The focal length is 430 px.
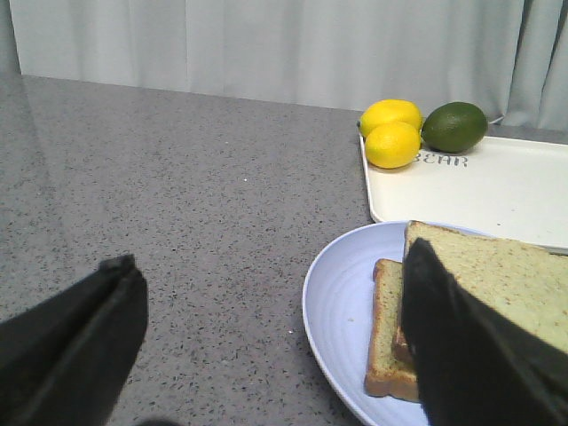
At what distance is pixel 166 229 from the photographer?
16.04 inches

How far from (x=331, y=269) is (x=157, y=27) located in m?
0.53

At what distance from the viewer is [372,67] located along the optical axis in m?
0.70

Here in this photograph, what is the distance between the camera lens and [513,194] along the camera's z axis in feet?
1.67

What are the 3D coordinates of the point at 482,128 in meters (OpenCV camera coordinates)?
(0.255, -0.084, 0.566)

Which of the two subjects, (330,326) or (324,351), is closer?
(324,351)

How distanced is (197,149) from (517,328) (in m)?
0.51

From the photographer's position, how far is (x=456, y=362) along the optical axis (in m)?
0.09

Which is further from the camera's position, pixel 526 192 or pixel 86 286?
pixel 526 192

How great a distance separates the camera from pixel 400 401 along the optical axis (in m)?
0.27

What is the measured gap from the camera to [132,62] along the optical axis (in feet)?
2.37

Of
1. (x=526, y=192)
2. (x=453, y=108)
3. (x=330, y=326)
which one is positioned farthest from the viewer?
(x=453, y=108)

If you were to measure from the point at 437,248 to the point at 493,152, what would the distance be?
351mm

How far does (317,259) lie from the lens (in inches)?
13.11

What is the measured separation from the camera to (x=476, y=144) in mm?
583

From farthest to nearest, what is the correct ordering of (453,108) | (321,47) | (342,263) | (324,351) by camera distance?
(321,47) > (453,108) > (342,263) > (324,351)

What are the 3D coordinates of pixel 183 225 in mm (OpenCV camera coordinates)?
(-96, 31, 413)

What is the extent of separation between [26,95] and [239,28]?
344 mm

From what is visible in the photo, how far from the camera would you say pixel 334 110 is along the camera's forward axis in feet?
2.37

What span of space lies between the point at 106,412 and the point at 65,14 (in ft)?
2.49

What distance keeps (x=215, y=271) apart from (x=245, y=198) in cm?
11.8

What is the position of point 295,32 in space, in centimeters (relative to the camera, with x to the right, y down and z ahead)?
(1.7, -25.0, 68.0)

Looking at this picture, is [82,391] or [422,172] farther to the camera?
[422,172]
